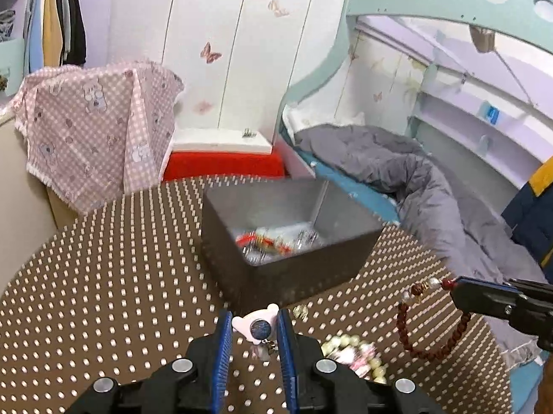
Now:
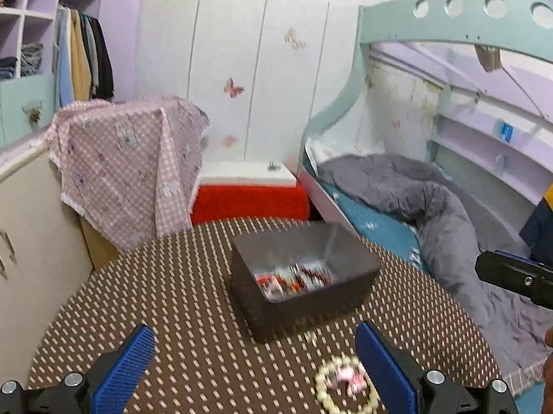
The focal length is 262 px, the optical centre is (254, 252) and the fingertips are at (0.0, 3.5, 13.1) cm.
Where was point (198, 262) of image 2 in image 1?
[164, 223]
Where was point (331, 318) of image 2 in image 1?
[323, 289]
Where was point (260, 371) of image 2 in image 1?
[240, 354]
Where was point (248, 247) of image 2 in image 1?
[225, 202]
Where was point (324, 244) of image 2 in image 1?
[313, 201]
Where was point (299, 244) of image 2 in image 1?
[283, 200]
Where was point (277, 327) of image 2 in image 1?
[259, 299]
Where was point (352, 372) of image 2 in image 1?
[353, 355]
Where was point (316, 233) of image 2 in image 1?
[304, 188]
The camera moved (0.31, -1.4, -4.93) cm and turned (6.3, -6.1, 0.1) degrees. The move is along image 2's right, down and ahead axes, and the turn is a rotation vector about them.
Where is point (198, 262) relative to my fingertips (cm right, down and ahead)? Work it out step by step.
Match in image 1: (164, 223)
Lens distortion: small
Corrected for the turn = (164, 223) rotated by (-6.3, 6.1, -0.1) degrees = (195, 253)
Disparity in y = 253 - 262 = -9 px, too small to triangulate
Depth ~ 33.4 cm
Right of the camera = (x - centre x) * depth / focal length = (198 - 254) * 33.4 / 262 = -7.1 cm
Down from the camera = (y - centre y) * depth / focal length = (262 - 252) * 33.4 / 262 = 1.3 cm
Offset = (right, down, depth) - fingertips = (-7.1, 1.3, 33.4) - (0.0, 3.5, 13.1) = (-7.1, -2.2, 20.3) cm
Between the fingers? no
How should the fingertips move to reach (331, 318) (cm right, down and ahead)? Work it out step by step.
Match in image 1: (323, 289)
Lens distortion: too large to triangulate
Depth ~ 26.2 cm
Right of the camera ~ 8.2 cm
Down from the camera ~ 7.0 cm
Offset = (right, down, depth) - fingertips = (8.2, 7.0, 26.2) - (0.0, 3.5, 13.1) = (8.2, 3.5, 13.1) cm
Between the fingers? no
